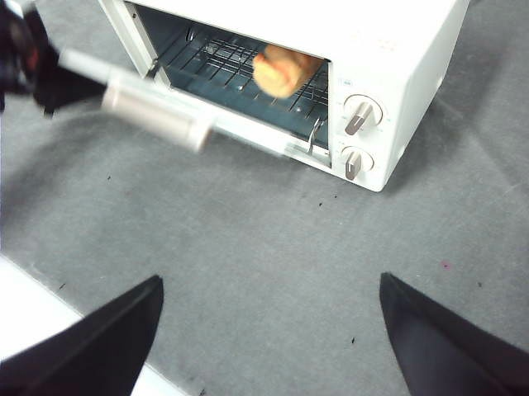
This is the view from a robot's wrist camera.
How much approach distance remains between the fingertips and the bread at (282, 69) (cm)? approximately 30.1cm
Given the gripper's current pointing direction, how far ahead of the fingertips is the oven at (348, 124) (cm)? approximately 23.3cm
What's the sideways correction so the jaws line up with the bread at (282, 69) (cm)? right by 1.1cm
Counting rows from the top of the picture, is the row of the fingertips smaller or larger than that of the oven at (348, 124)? larger
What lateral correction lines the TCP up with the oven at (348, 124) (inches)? right by 2.7in
